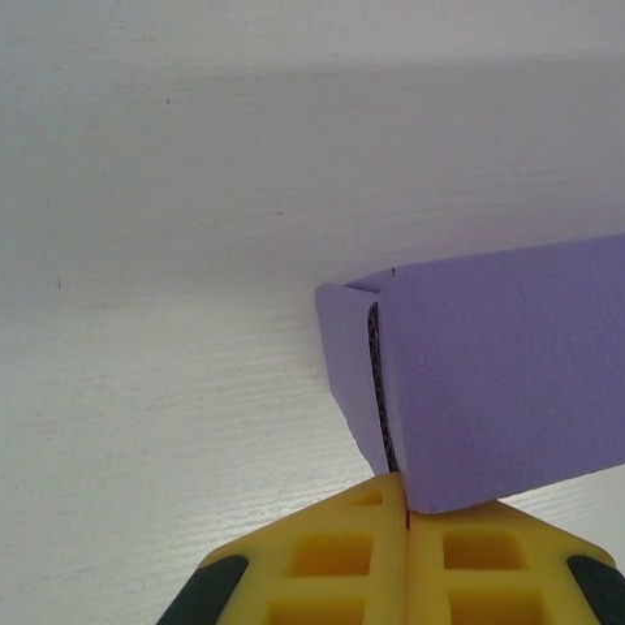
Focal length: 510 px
From the lens, the paper box at 586,363 is about 8.4 centimetres away.
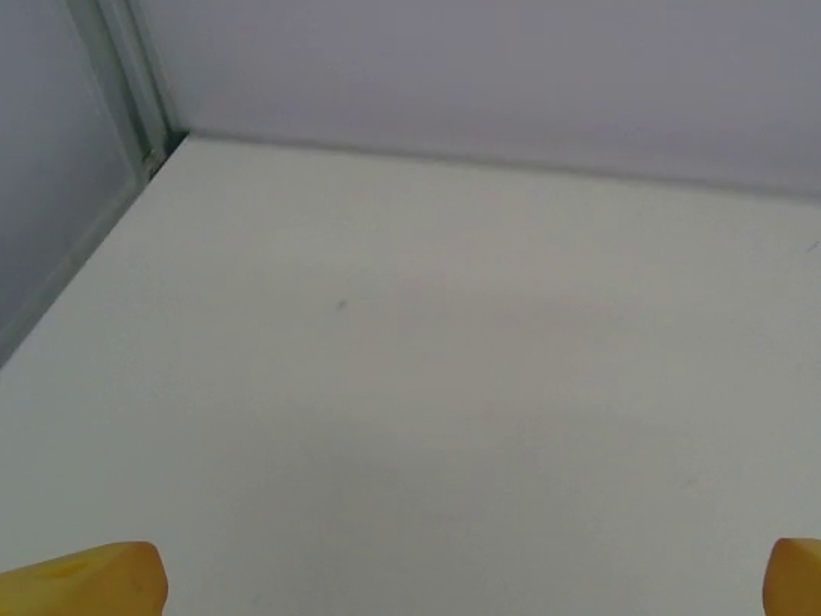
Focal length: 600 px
From the lens, the metal frame post at 126,69 is about 38.0 centimetres away.
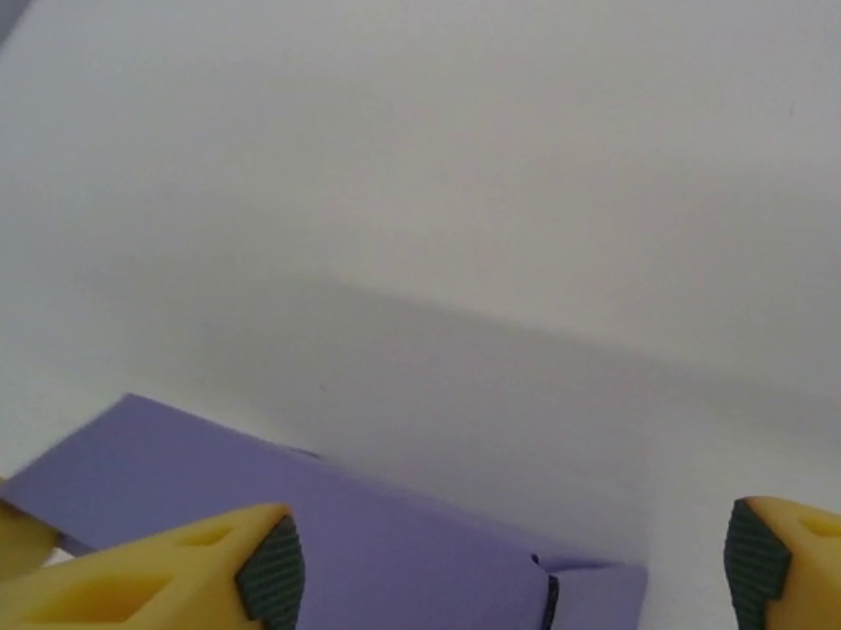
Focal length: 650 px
From the lens, the paper box at 400,587 is about 13.9 centimetres away.
